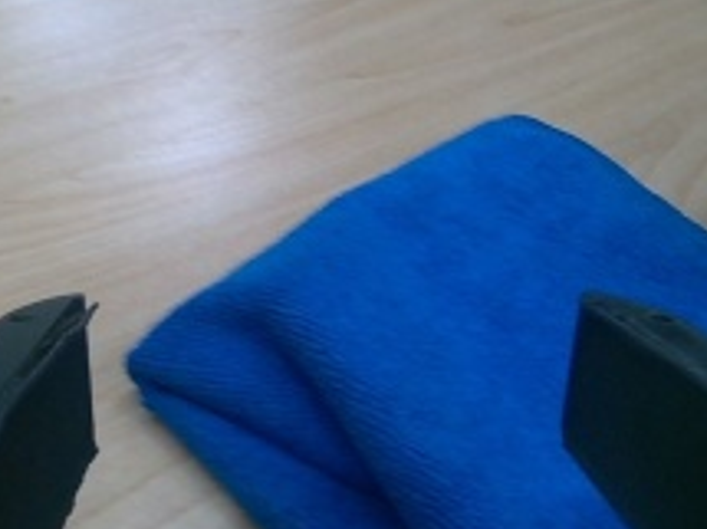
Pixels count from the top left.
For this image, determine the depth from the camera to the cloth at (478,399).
152 millimeters
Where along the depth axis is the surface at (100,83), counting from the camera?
253 millimeters
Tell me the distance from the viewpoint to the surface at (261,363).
149 millimeters
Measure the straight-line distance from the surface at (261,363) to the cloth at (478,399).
46 millimeters
